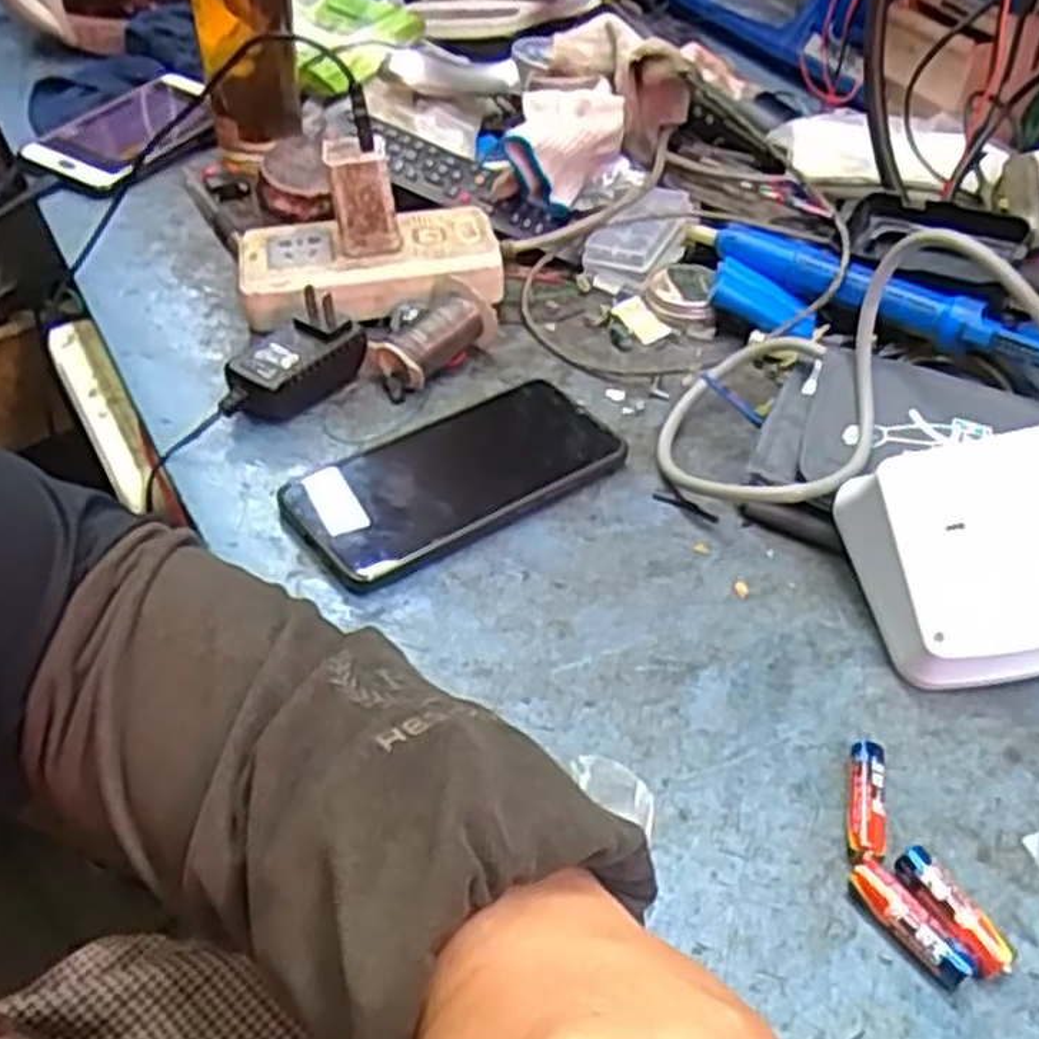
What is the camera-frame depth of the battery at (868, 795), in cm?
40.1
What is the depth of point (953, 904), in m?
0.36
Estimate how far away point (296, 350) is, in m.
0.53
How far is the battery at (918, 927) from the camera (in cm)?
36.7
